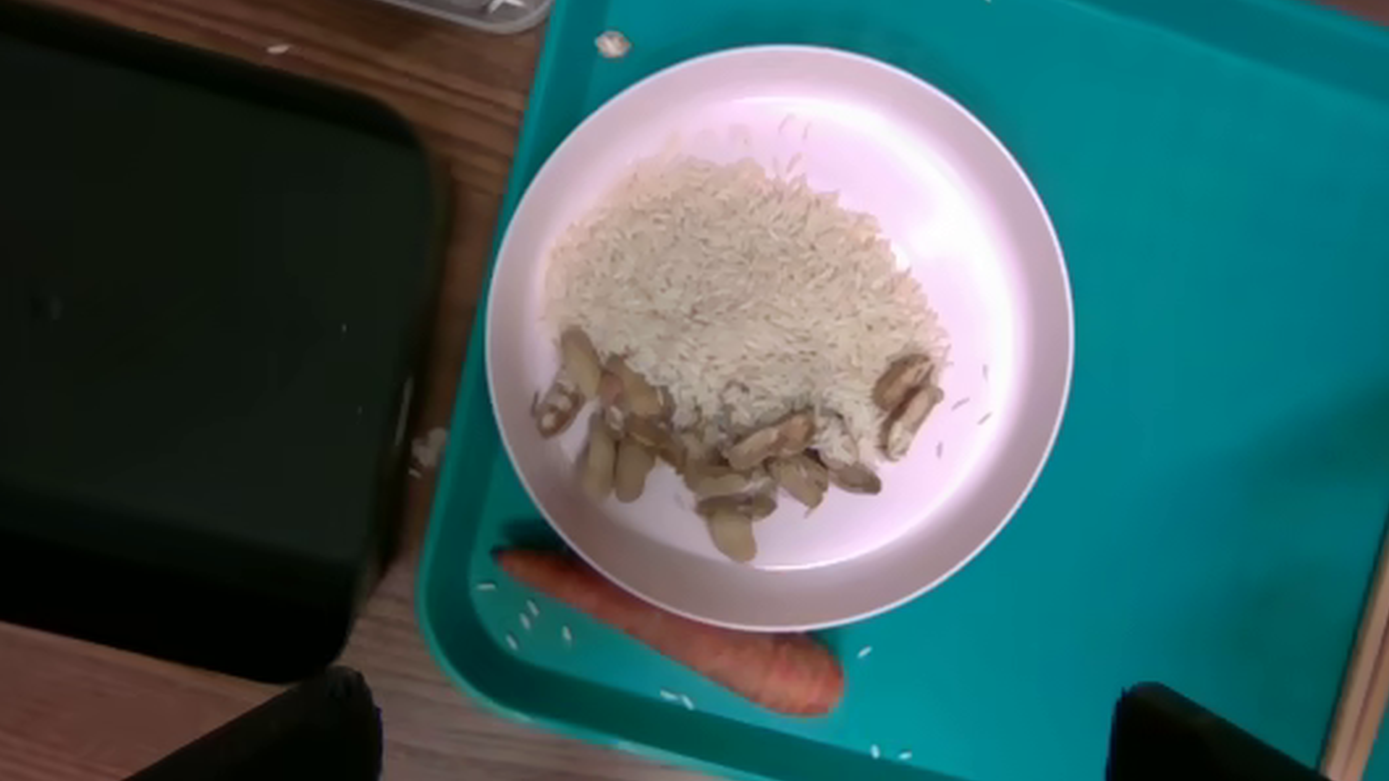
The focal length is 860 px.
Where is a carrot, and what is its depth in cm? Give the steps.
Location: (777, 666)
Edge pixels: (525, 583), (843, 691)
Span in pixels = √((843 − 525)² + (691 − 583)²) = 336 px
Actual span ≈ 11.7 cm
Distance from the camera = focal length × actual span / span in pixels = 860 × 11.7 / 336 = 29.9 cm
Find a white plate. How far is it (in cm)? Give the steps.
Location: (763, 103)
Edge pixels: (488, 338), (1070, 338)
Span in pixels = 1070 − 488 = 582 px
Actual span ≈ 18.9 cm
Distance from the camera = focal length × actual span / span in pixels = 860 × 18.9 / 582 = 27.9 cm
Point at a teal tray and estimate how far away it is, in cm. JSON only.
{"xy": [1259, 142], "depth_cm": 27.8}
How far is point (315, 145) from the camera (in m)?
0.28
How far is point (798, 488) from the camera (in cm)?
28.7
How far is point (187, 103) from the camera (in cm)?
27.2
